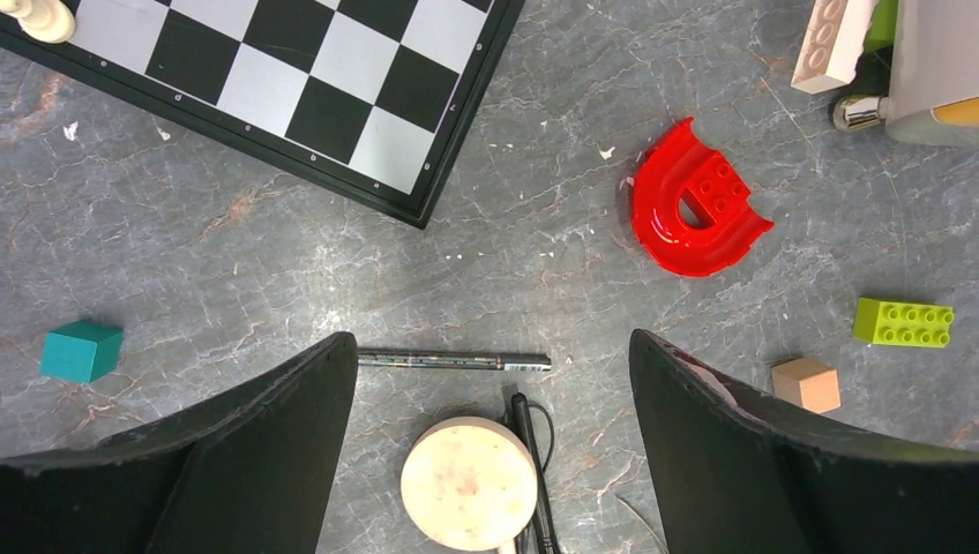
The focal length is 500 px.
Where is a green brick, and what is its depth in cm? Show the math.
Location: (904, 322)
Edges: (901, 345), (905, 302)
Size in pixels = √((905 − 901)² + (345 − 302)²) = 43 px
Actual size ≈ 3.2 cm
Distance from the camera = focal length × actual size / size in pixels = 500 × 3.2 / 43 = 37.2 cm
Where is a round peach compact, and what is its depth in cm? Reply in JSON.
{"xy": [470, 483], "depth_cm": 32.1}
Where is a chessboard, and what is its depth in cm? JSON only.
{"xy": [288, 82], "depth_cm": 25.7}
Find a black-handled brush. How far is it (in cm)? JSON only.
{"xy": [533, 462], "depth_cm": 33.4}
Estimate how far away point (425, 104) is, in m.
0.270
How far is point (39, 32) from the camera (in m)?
0.231
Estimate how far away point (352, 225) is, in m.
0.309
